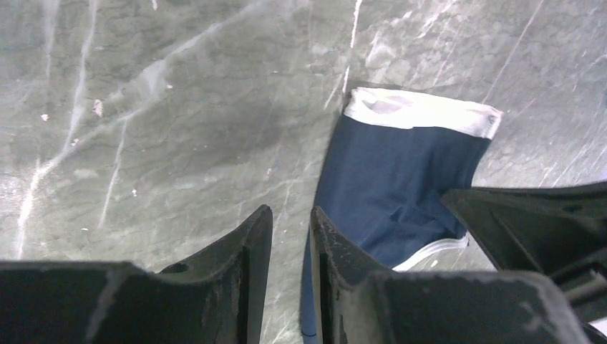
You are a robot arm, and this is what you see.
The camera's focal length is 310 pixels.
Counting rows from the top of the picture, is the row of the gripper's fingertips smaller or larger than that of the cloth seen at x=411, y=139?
larger
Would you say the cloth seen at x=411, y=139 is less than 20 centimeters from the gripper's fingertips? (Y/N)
Y
